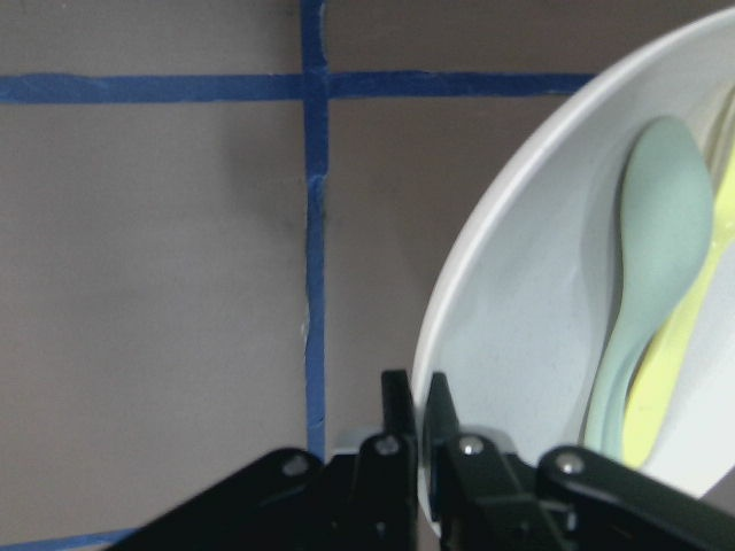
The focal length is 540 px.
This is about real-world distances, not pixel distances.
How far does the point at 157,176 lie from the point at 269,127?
49 mm

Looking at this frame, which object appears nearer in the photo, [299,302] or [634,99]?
[634,99]

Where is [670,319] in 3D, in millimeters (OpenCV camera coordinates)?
(105, 17, 193)

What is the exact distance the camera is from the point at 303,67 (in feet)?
0.685

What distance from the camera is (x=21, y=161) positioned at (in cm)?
20.3

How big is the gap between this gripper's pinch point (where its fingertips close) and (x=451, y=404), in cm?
2.8

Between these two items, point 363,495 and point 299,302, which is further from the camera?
point 299,302

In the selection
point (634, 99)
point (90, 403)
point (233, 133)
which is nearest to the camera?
point (634, 99)

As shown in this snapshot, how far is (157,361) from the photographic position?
0.831 ft

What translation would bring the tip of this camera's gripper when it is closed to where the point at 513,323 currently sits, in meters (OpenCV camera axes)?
(0.033, -0.023, 0.013)

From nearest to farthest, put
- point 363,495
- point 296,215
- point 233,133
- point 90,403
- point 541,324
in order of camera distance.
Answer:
1. point 363,495
2. point 541,324
3. point 233,133
4. point 296,215
5. point 90,403

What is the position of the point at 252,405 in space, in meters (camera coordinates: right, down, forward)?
(-0.064, 0.068, 0.276)

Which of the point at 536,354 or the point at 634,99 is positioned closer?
the point at 634,99

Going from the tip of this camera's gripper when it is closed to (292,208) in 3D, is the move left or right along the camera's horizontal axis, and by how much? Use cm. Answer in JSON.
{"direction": "left", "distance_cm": 4.8}

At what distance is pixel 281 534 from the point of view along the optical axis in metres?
0.100

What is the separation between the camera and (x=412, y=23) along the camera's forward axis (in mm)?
210

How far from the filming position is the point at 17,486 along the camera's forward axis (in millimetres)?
268

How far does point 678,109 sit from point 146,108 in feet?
0.595

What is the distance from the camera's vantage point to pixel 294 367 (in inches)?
10.66

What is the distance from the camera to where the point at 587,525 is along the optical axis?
3.94 inches

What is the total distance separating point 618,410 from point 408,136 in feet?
0.452

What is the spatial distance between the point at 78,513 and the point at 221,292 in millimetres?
154

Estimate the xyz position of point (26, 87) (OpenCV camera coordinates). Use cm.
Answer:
(-12.6, -6.7, 19.3)

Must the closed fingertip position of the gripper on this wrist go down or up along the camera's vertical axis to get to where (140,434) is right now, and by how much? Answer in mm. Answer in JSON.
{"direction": "down", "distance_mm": 42}

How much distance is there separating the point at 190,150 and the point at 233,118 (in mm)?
22

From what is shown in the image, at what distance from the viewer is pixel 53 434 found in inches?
10.22

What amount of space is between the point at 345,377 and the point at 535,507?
0.657 feet
